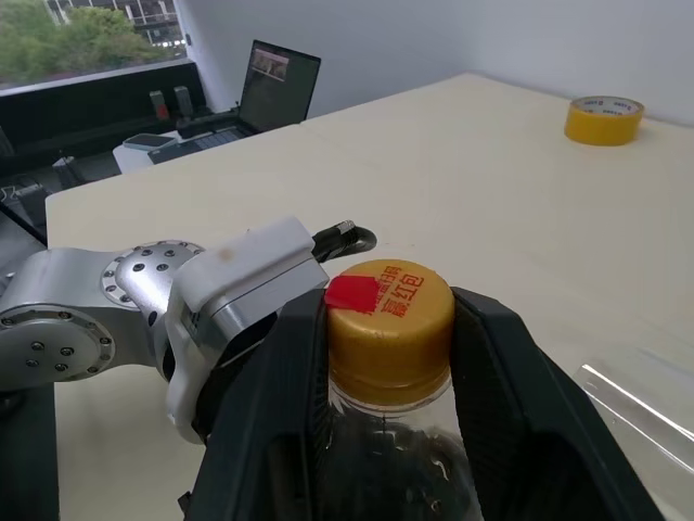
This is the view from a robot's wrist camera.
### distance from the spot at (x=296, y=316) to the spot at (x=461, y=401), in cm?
3.6 centimeters

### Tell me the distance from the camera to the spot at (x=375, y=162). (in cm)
53.3 centimeters

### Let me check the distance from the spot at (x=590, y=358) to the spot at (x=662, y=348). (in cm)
4.9 centimeters

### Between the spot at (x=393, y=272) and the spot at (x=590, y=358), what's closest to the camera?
The spot at (x=393, y=272)

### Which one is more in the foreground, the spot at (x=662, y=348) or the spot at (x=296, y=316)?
The spot at (x=296, y=316)

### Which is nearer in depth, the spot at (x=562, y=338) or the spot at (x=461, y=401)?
The spot at (x=461, y=401)

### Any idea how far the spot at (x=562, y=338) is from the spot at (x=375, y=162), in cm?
31.5 centimeters

